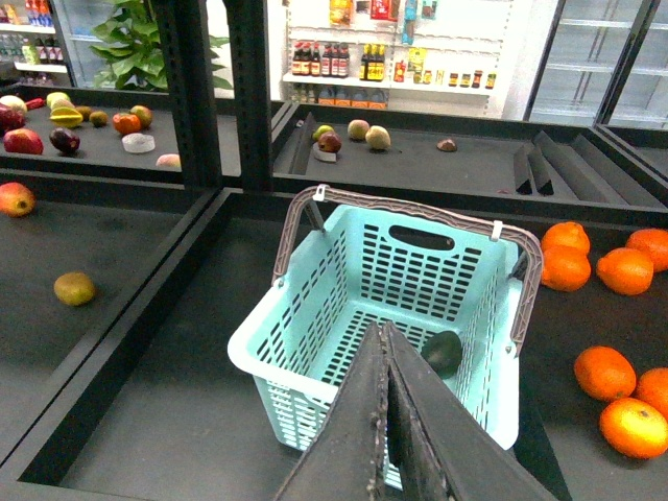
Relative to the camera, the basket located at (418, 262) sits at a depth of 69.7 cm.
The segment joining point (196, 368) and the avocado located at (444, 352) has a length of 37.4 cm.
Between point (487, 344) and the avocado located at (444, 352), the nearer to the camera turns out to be point (487, 344).
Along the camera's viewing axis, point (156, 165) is 129.8 cm out.
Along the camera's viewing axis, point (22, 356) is 63.4 cm out.
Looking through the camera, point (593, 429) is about 57.2 cm away.
